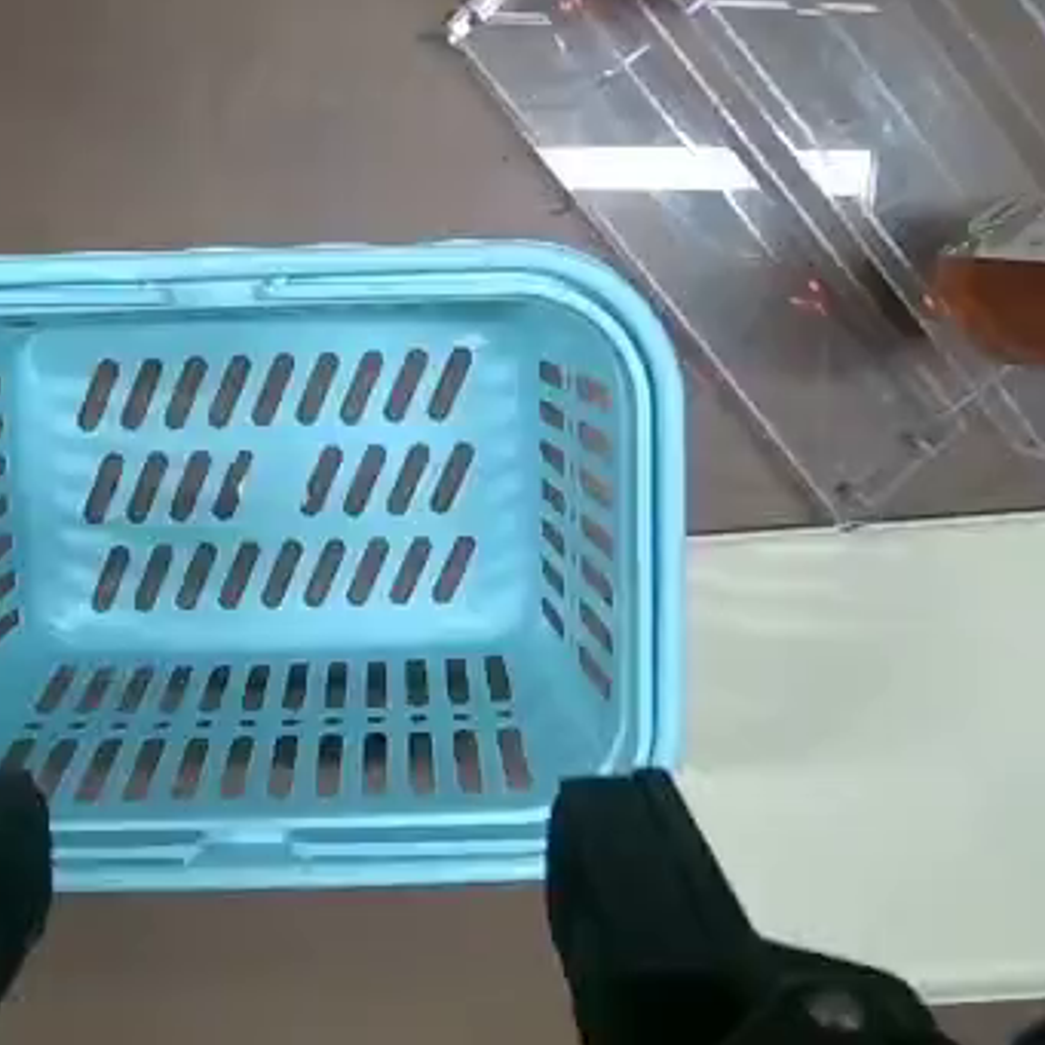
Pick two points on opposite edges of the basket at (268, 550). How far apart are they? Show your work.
Actual size ~ 23.1 cm
Opposite edges: (221, 253), (240, 884)
Apparent size = sqrt((240 - 221)**2 + (884 - 253)**2) = 631 px
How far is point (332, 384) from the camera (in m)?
0.588
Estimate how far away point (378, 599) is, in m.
0.603
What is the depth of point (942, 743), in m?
0.611
